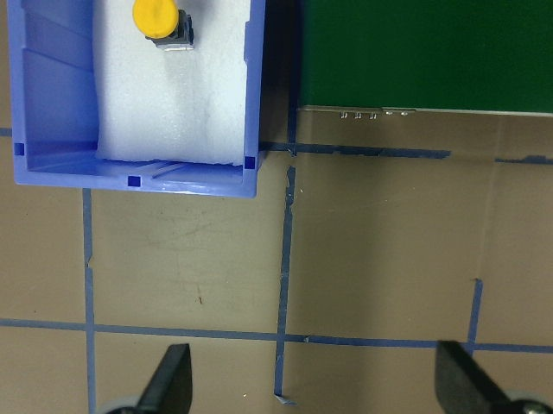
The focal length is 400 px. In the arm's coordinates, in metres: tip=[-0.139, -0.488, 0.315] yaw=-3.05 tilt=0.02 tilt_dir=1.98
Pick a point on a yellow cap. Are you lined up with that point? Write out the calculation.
Yellow cap: pixel (156, 16)
Going straight down, the gripper lands at: (289, 221)
Error right in the picture ≈ -0.113 m
Error up in the picture ≈ 0.200 m
Picture right, in the arm's axes = (cos(yaw), sin(yaw)) = (cos(-3.05), sin(-3.05)) = (-0.996, -0.091)
Picture up, in the arm's axes = (-sin(yaw), cos(yaw)) = (0.091, -0.996)
Move = error right · picture right + error up · picture up = -0.113 · (-0.996, -0.091) + 0.200 · (0.091, -0.996) = (0.131, -0.189) m
Goal = tip + move = (-0.139, -0.488) + (0.131, -0.189) = (-0.008, -0.677) m
Length of the move = √(0.131² + (-0.189)²) = 0.230 m
Lined up (within 0.02 m)? 0.230 ≥ 0.02, so no
